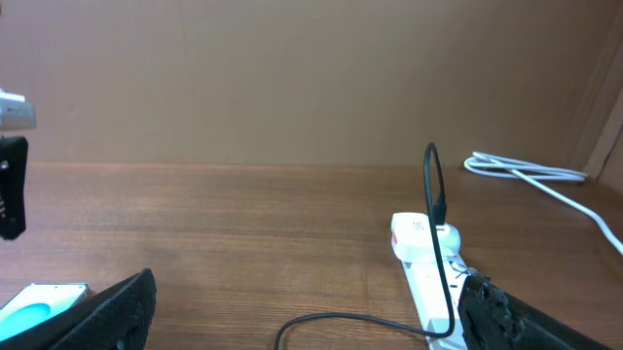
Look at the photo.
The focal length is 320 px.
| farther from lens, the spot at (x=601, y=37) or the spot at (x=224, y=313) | the spot at (x=601, y=37) |
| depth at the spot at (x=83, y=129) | 0.621 meters |
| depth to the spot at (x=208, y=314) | 0.311 meters |
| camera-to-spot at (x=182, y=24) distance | 0.537 meters |
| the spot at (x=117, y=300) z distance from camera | 0.076 meters |
